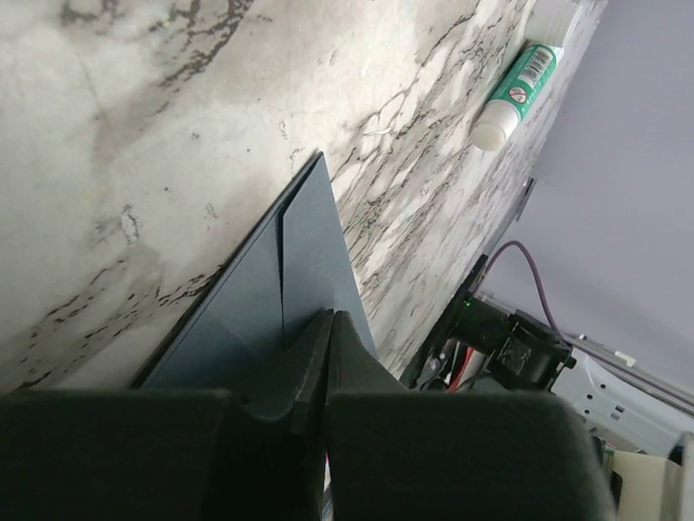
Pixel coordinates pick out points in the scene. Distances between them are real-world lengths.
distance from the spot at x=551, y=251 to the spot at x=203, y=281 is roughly 81.2 cm
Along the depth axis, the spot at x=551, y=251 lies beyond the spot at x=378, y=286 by 58.8 cm.
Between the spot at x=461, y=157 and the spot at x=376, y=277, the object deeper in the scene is the spot at x=461, y=157.
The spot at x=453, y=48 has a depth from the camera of 14.2 cm.
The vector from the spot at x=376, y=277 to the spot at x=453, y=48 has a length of 9.5 cm.
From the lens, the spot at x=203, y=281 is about 8.4 cm away.
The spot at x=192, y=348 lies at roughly 9.1 cm from the camera.
